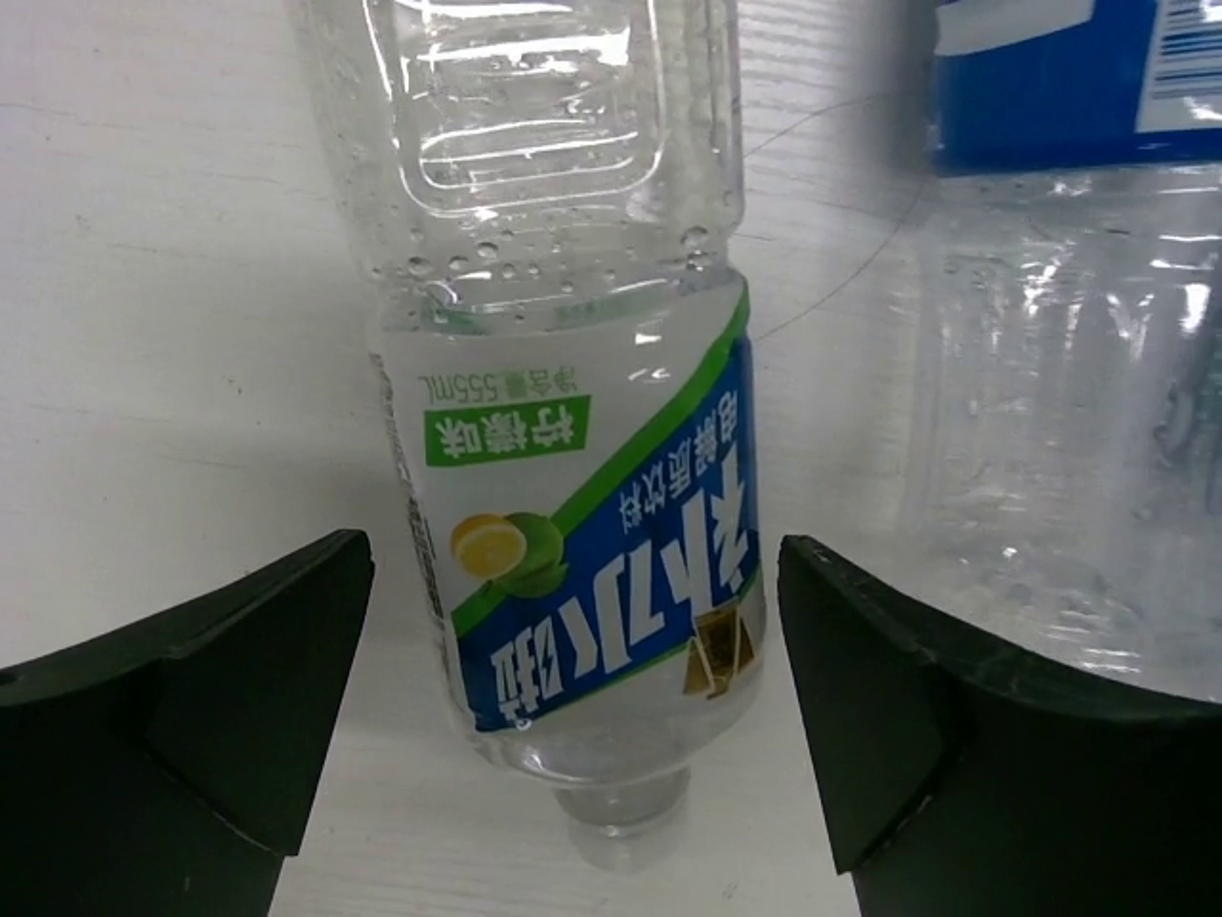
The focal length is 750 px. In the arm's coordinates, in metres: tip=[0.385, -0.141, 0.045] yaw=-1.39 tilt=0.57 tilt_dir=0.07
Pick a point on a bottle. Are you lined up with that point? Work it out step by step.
Bottle: at (537, 157)
Going straight down, the gripper lands at: (569, 550)
Offset right in the picture ≈ -0.006 m
Offset up in the picture ≈ 0.075 m
Picture right, in the arm's axes = (cos(yaw), sin(yaw)) = (cos(-1.39), sin(-1.39)) = (0.180, -0.984)
Picture up, in the arm's axes = (-sin(yaw), cos(yaw)) = (0.984, 0.180)
Move = offset right · picture right + offset up · picture up = -0.006 · (0.180, -0.984) + 0.075 · (0.984, 0.180) = (0.073, 0.019) m
Goal = tip + move = (0.385, -0.141) + (0.073, 0.019) = (0.458, -0.122) m
Length of the move = √(0.073² + 0.019²) = 0.075 m
Lined up (within 0.02 m)? 0.075 ≥ 0.02, so no
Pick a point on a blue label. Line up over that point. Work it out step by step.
Blue label: at (663, 553)
Going straight down, the gripper lands at: (569, 550)
Offset right in the picture ≈ 0.014 m
Offset up in the picture ≈ 0.012 m
Picture right, in the arm's axes = (cos(yaw), sin(yaw)) = (cos(-1.39), sin(-1.39)) = (0.180, -0.984)
Picture up, in the arm's axes = (-sin(yaw), cos(yaw)) = (0.984, 0.180)
Move = offset right · picture right + offset up · picture up = 0.014 · (0.180, -0.984) + 0.012 · (0.984, 0.180) = (0.014, -0.012) m
Goal = tip + move = (0.385, -0.141) + (0.014, -0.012) = (0.399, -0.153) m
Length of the move = √(0.014² + (-0.012)²) = 0.018 m
Lined up before the move (within 0.02 m)? 0.018 < 0.02, so yes
